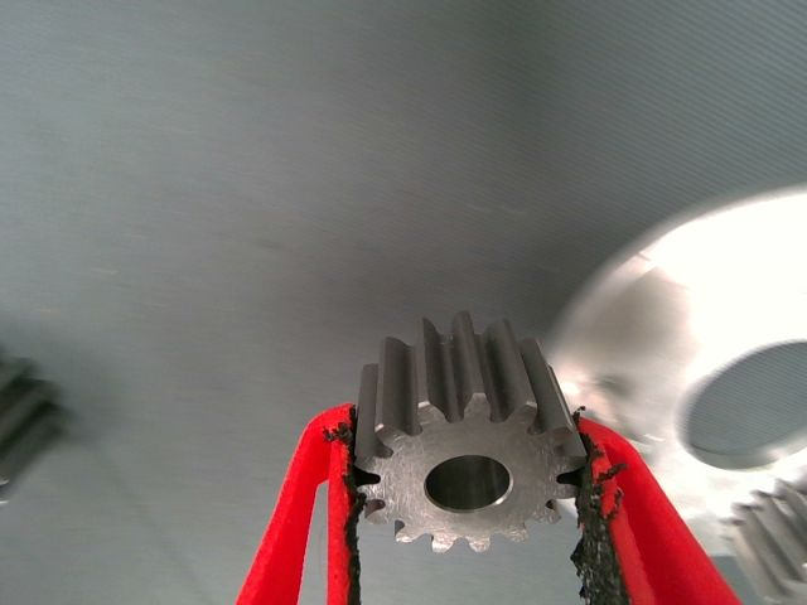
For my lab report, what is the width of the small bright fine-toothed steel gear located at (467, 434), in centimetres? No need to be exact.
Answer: 4 cm wide.
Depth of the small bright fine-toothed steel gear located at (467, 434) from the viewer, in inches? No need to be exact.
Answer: About 3 in.
